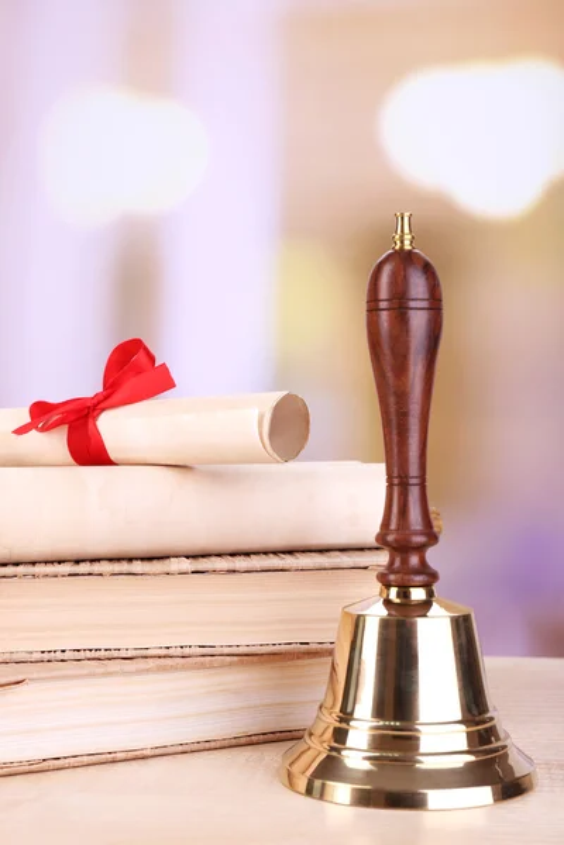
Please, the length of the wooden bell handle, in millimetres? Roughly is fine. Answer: 155 mm
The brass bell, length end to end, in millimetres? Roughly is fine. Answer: 245 mm
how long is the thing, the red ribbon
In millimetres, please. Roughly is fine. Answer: 75 mm
